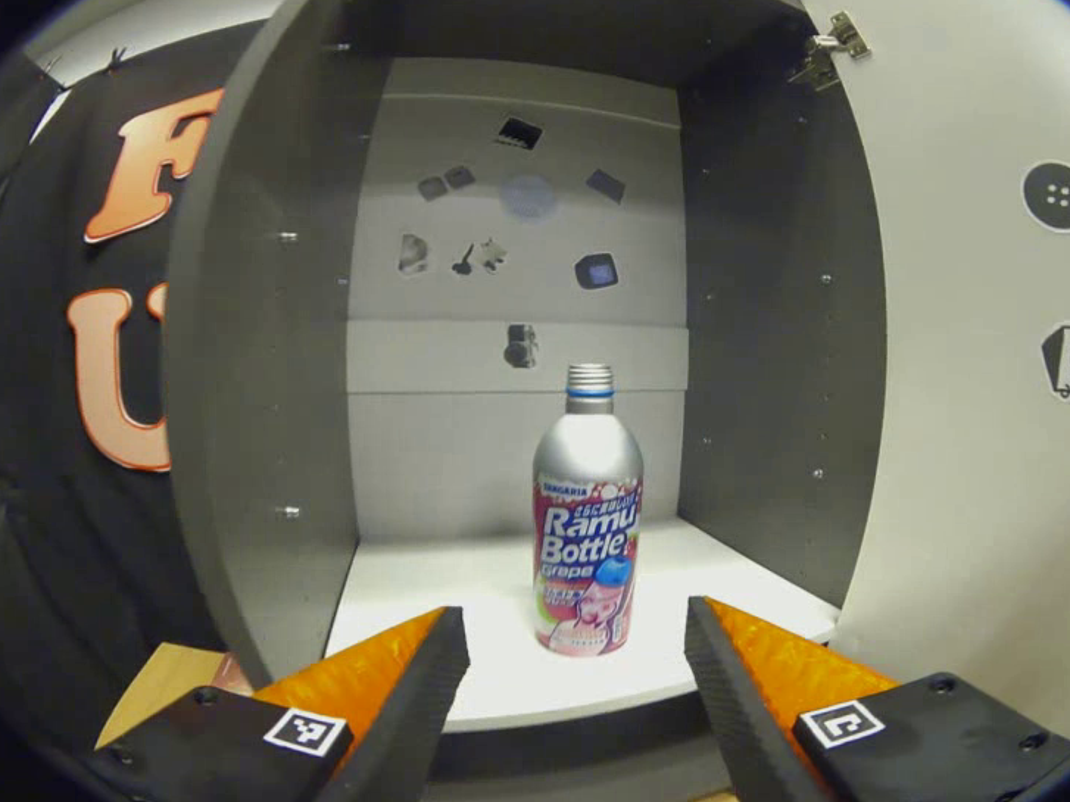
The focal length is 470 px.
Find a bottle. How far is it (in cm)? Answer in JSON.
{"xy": [587, 526], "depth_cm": 23.4}
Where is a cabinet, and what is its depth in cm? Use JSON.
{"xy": [275, 349], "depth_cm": 21.2}
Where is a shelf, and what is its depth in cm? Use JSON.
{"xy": [423, 599], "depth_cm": 32.0}
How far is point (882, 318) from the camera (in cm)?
25.1
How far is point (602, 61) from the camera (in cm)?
41.5
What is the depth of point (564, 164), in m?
0.46
